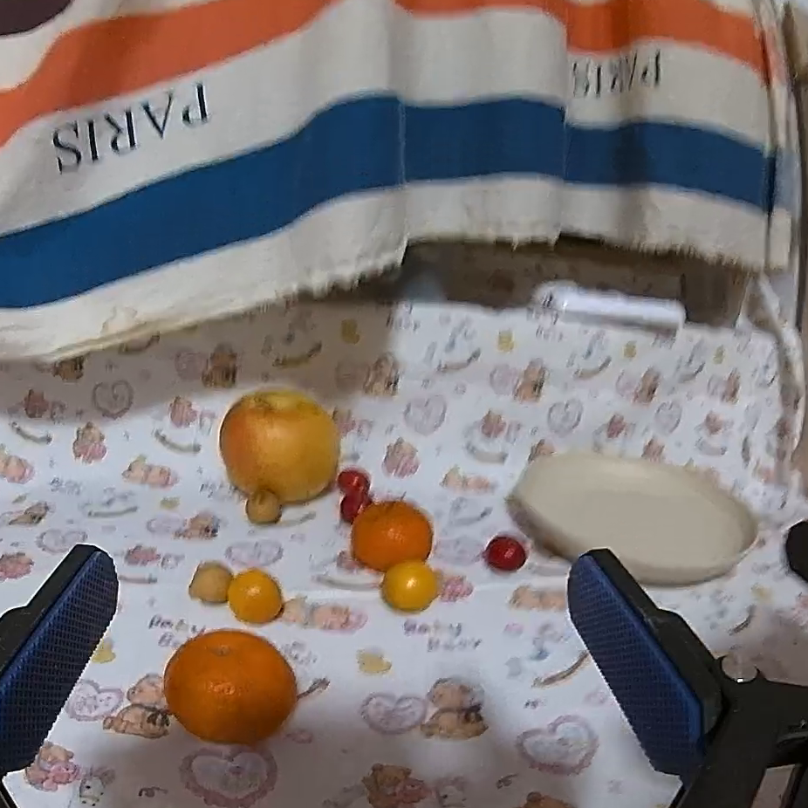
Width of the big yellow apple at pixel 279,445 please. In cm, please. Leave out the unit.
8.6

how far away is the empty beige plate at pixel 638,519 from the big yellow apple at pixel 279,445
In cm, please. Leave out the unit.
27.8

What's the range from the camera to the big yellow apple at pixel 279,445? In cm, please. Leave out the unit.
36.0

